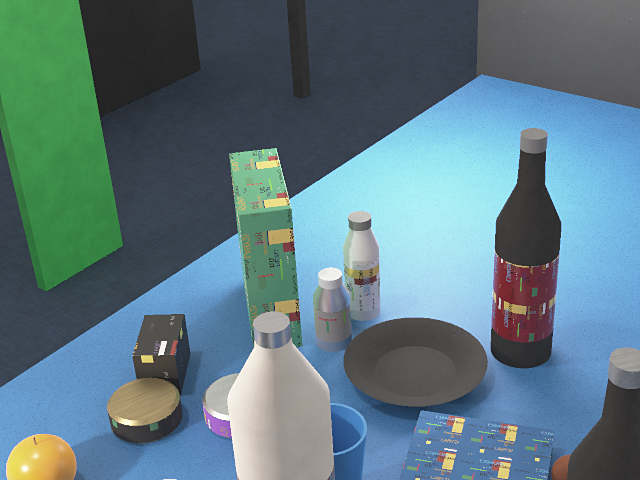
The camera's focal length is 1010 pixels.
Which of the can at (144, 410) and the bottle at (280, 410) is at the front, depth-wise?
the bottle

Out of pixel (87, 75) and pixel (449, 363), which one is the farther away?
pixel (87, 75)

How far is pixel (87, 75) located from the bottle at (280, 410)?
2.17 meters

what is distance of the box at (266, 237) to the camera
1.22 meters

From where this photo was taken, how far away is pixel (430, 386)?
1.22 meters

Pixel (171, 392) is how far from the camera?
1.19 meters

Would pixel (158, 410) be farther from the viewpoint than pixel (370, 165)? Answer yes or no.
no

